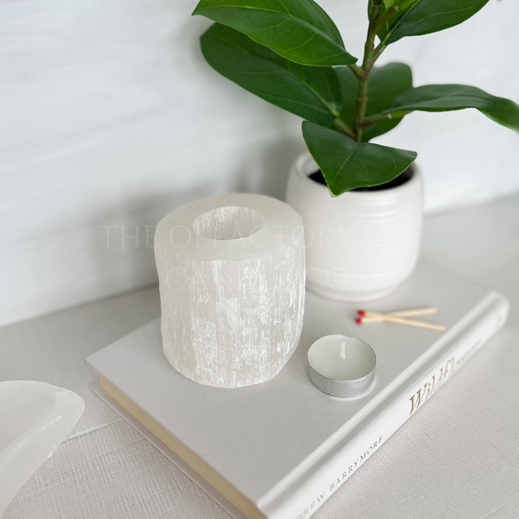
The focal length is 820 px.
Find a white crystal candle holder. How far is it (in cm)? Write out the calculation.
Pixel: (230, 288)
Opposite edges: (225, 386), (235, 194)
Size in the image = sqrt((235 - 225)**2 + (386 - 194)**2) = 192 px
True size ~ 10.5 cm
Depth = focal length * true size / size in the image = 820 * 10.5 / 192 = 44.8 cm
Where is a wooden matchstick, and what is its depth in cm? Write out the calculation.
Pixel: (405, 321)
Opposite edges: (364, 313), (444, 328)
Size in the image = sqrt((444 - 364)**2 + (328 - 313)**2) = 81 px
True size ~ 5.1 cm
Depth = focal length * true size / size in the image = 820 * 5.1 / 81 = 51.6 cm
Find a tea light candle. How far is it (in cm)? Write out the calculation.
Pixel: (341, 365)
Opposite edges: (308, 357), (374, 373)
Size in the image = sqrt((374 - 308)**2 + (373 - 357)**2) = 68 px
True size ~ 3.9 cm
Depth = focal length * true size / size in the image = 820 * 3.9 / 68 = 47.0 cm
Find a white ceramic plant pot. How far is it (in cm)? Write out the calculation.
Pixel: (357, 234)
Opposite edges: (288, 186), (411, 272)
Size in the image = sqrt((411 - 288)**2 + (272 - 186)**2) = 150 px
True size ~ 9.3 cm
Depth = focal length * true size / size in the image = 820 * 9.3 / 150 = 50.8 cm
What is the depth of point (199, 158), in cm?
55.1
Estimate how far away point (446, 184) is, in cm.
69.0
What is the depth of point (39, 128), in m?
0.49
